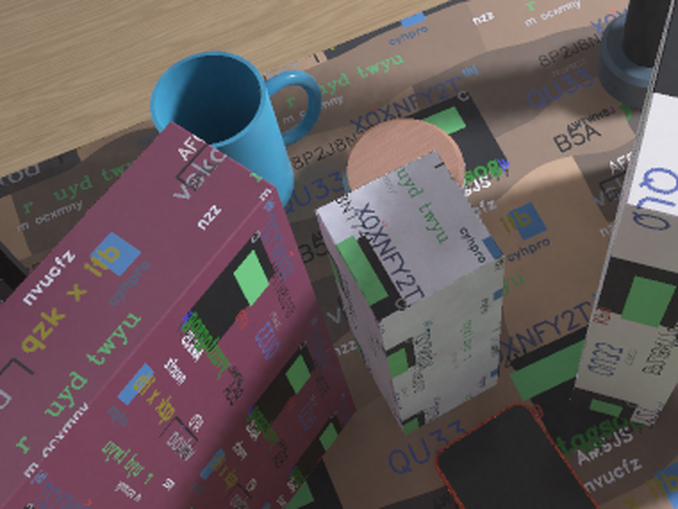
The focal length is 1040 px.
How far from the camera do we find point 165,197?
1.338ft

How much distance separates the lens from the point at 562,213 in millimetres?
724

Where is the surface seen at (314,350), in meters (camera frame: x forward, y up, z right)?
(0.549, -0.050, -0.012)

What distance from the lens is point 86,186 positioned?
77.7cm

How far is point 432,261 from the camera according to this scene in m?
0.498

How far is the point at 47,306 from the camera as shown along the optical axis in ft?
1.294

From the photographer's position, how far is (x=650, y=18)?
2.219 ft

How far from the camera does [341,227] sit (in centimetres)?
51.1

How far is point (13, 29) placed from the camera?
2.057 metres
